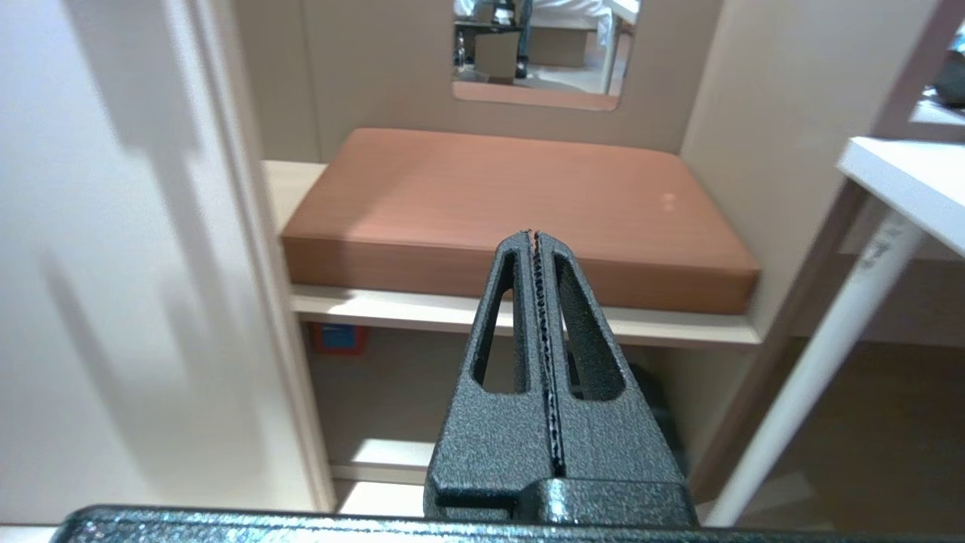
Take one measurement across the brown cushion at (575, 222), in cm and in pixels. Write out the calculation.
Actual size ~ 66.8 cm
Opposite edges: (300, 203), (737, 234)
Size in the image = sqrt((737 - 300)**2 + (234 - 203)**2) = 438 px
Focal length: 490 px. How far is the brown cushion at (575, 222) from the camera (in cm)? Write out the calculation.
Distance from the camera = focal length * actual size / size in the image = 490 * 66.8 / 438 = 74.7 cm
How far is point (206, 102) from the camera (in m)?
0.42
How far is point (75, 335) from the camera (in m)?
0.57
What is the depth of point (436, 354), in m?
1.07
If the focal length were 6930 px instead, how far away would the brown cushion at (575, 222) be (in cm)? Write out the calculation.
Distance from the camera = focal length * actual size / size in the image = 6930 * 66.8 / 438 = 1056.9 cm
